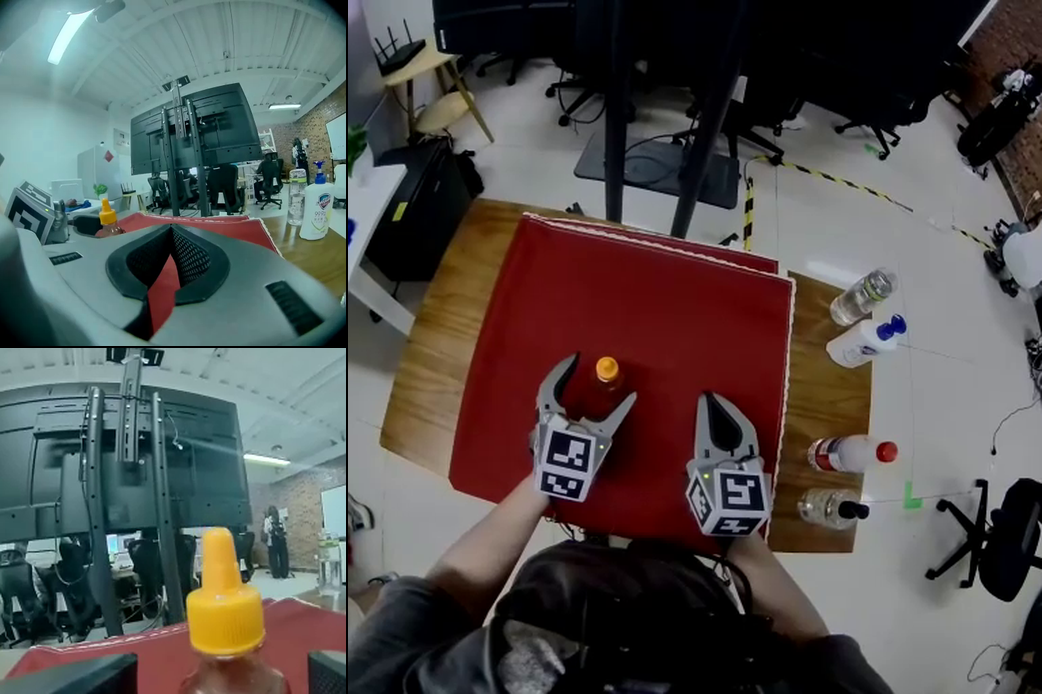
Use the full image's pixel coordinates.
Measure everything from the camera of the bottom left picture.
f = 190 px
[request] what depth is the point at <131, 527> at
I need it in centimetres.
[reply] 75 centimetres
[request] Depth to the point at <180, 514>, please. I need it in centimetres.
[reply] 81 centimetres
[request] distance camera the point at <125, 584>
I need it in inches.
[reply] 109 inches
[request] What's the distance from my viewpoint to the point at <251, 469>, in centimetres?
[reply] 497 centimetres
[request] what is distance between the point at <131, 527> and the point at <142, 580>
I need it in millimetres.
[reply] 1026 millimetres
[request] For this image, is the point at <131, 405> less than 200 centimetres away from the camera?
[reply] Yep
